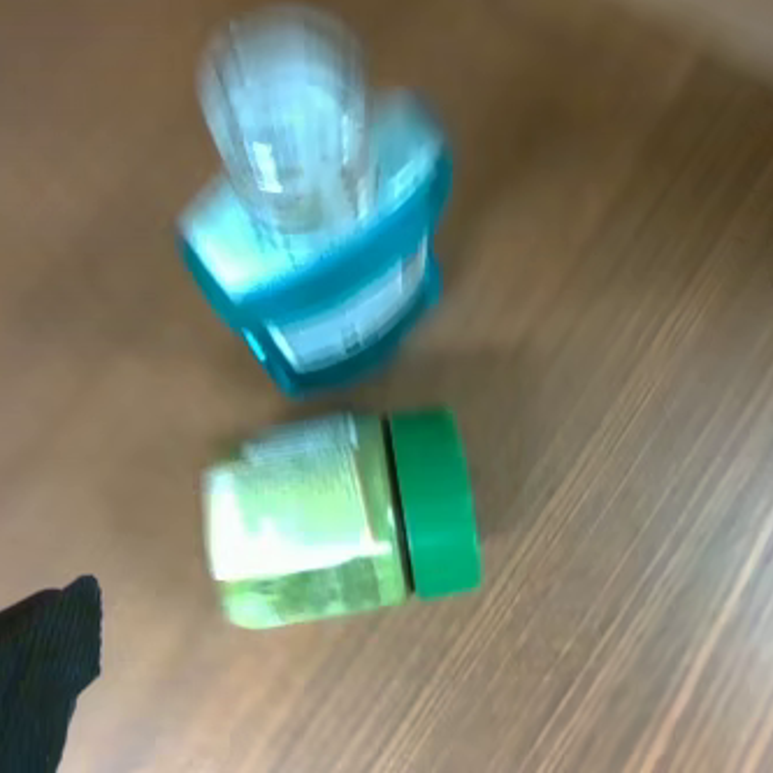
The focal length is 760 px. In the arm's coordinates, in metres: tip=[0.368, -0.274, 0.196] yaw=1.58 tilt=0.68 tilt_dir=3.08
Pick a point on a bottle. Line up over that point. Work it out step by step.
Bottle: at (305, 230)
Spot straight below the gripper: (419, 580)
Error right in the picture ~ -0.031 m
Error up in the picture ~ 0.086 m
Picture right, in the arm's axes = (cos(yaw), sin(yaw)) = (cos(1.58), sin(1.58)) = (-0.009, 1.000)
Picture up, in the arm's axes = (-sin(yaw), cos(yaw)) = (-1.000, -0.009)
Move = error right * picture right + error up * picture up = -0.031 * (-0.009, 1.000) + 0.086 * (-1.000, -0.009) = (-0.086, -0.032) m
Goal = tip + move = (0.368, -0.274) + (-0.086, -0.032) = (0.282, -0.306) m
Length of the move = sqrt((-0.086)**2 + (-0.032)**2) = 0.092 m
Lined up before moving (within 0.02 m)? 0.092 >= 0.02, so no
